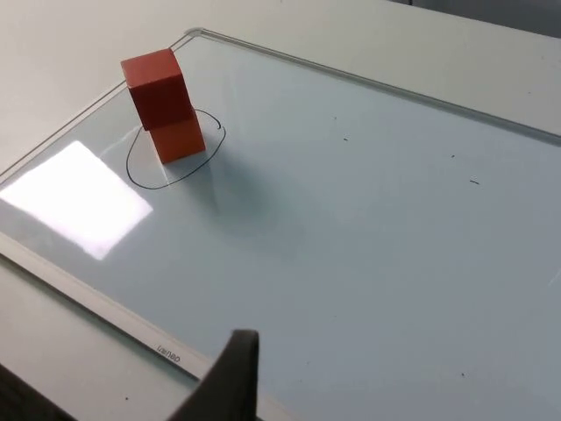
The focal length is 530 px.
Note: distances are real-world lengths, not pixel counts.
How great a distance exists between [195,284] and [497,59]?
18.32 inches

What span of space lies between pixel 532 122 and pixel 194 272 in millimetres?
387

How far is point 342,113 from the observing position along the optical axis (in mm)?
597

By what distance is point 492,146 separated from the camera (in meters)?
0.543

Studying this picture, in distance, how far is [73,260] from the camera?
1.589 feet

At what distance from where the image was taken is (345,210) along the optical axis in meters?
0.499

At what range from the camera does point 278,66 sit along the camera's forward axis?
2.195ft

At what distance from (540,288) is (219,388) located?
40.5 cm

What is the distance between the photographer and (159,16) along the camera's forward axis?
78.5cm

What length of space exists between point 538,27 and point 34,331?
28.77 inches

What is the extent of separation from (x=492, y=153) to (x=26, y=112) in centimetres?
53.0

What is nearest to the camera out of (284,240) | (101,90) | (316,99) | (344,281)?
(344,281)

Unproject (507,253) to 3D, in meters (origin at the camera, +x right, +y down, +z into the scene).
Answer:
(0.193, 0.023, 0.454)

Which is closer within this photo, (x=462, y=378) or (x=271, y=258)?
(x=462, y=378)

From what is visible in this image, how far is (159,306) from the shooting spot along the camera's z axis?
444mm

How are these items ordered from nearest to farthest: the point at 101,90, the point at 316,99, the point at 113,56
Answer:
the point at 316,99 < the point at 101,90 < the point at 113,56

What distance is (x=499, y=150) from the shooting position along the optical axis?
539 millimetres

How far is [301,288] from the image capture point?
1.460 ft

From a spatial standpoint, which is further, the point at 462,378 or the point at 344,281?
the point at 344,281

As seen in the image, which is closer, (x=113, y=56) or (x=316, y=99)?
(x=316, y=99)

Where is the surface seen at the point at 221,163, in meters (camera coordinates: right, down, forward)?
(-0.060, -0.065, 0.554)

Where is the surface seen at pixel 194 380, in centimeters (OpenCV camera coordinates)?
(-6.4, 11.5, 40.0)

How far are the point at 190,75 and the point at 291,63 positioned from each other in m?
0.127
